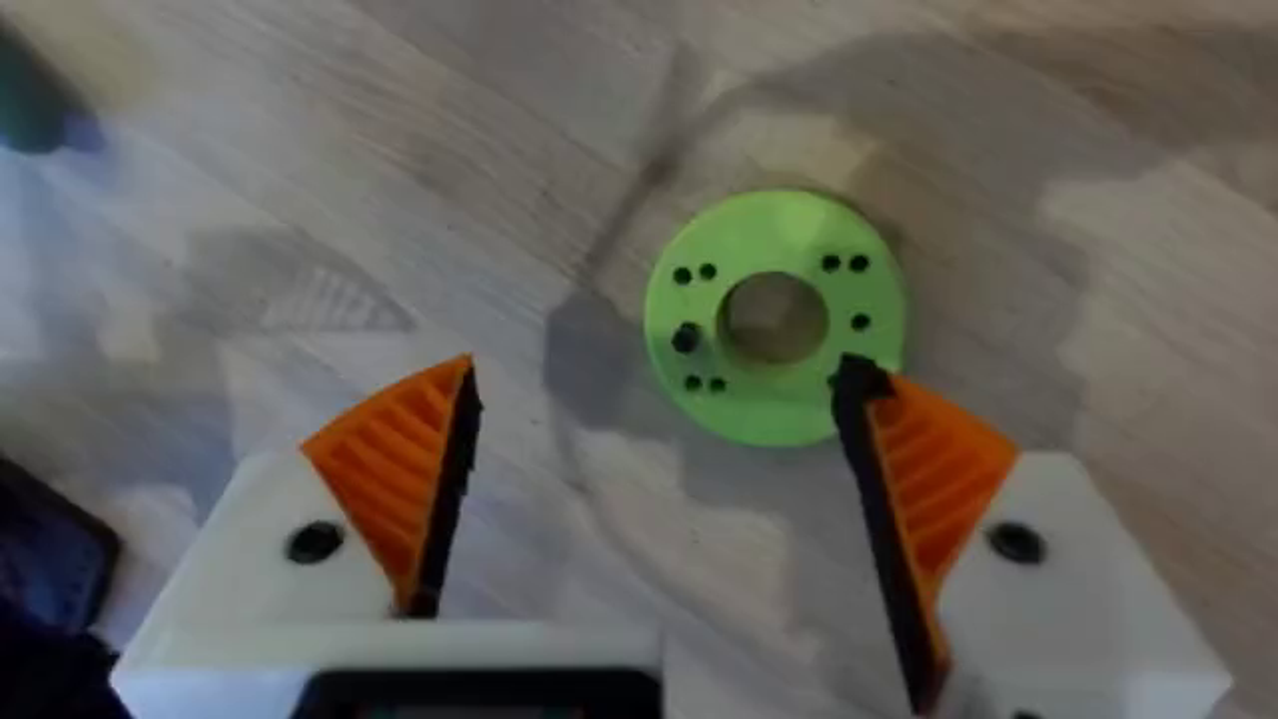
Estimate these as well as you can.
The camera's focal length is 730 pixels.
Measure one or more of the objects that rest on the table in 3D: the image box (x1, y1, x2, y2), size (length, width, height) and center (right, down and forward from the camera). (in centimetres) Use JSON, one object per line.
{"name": "green plastic ring", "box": [645, 190, 907, 447], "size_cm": [8.7, 8.0, 2.0], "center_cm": [4.5, -1.5, 25.0]}

